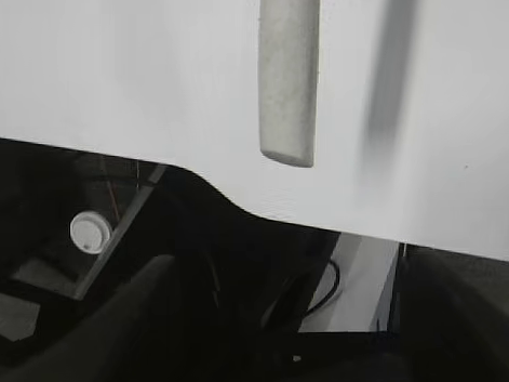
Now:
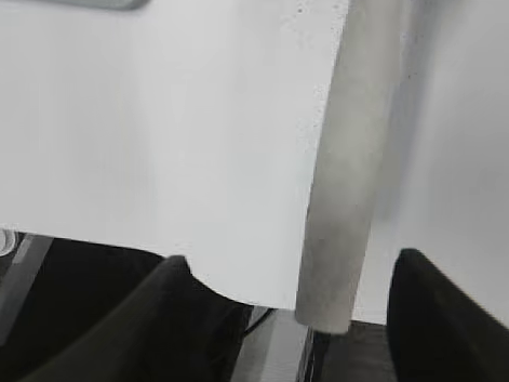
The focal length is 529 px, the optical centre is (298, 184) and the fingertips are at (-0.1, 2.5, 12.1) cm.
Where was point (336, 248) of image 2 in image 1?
[278, 60]
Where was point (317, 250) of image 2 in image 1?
[263, 67]
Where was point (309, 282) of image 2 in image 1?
[263, 101]
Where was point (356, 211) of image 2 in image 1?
[288, 25]
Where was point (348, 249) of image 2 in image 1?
[288, 61]
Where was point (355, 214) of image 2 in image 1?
[288, 28]
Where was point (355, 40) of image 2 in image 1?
out of view
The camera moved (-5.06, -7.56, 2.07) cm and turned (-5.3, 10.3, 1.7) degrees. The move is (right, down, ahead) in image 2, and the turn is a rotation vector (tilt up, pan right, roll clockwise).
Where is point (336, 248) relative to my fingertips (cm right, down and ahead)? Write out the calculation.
Match in image 1: (278, 60)
Lens distortion: small
Without the rotation = (278, 60) rotated by (5.3, -10.3, -1.7) degrees = (174, 5)
Disparity in y = 5 - 248 = -243 px
Pixels from centre = 5 - 184 = -179 px
Depth = (focal length × move down - pixels from centre × move ahead) / disparity = (529 × (-7.56) - (-179) × 2.07) / (-243) = (-3999.24 - (-370.53)) / (-243) = -3628.71 / (-243) = 14.9 cm
Right of the camera = (x - centre x) × depth / focal length = (336 - 298) × 14.9 / 529 = 1.1 cm
Down from the camera = (y - centre y) × depth / focal length = (248 - 184) × 14.9 / 529 = 1.8 cm
From the fingertips = (right, down, depth) - fingertips = (1.1, 1.8, 14.9) - (-0.1, 2.5, 12.1) = (1.2, -0.7, 2.8) cm
Would the fingertips close on that exact spot? no
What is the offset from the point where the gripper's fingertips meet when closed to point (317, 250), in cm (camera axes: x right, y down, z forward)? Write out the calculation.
Match in image 1: (263, 67)
Lens distortion: small
Without the rotation = (263, 67) rotated by (5.3, -10.3, -1.7) degrees = (159, 13)
Disparity in y = 13 - 250 = -237 px
Pixels from centre = 13 - 184 = -171 px
Depth = (focal length × move down - pixels from centre × move ahead) / disparity = (529 × (-7.56) - (-171) × 2.07) / (-237) = (-3999.24 - (-353.97)) / (-237) = -3645.27 / (-237) = 15.4 cm
Right of the camera = (x - centre x) × depth / focal length = (317 - 298) × 15.4 / 529 = 0.6 cm
Down from the camera = (y - centre y) × depth / focal length = (250 - 184) × 15.4 / 529 = 1.9 cm
From the fingertips = (right, down, depth) - fingertips = (0.6, 1.9, 15.4) - (-0.1, 2.5, 12.1) = (0.7, -0.6, 3.3) cm
Would the fingertips close on that exact spot? no
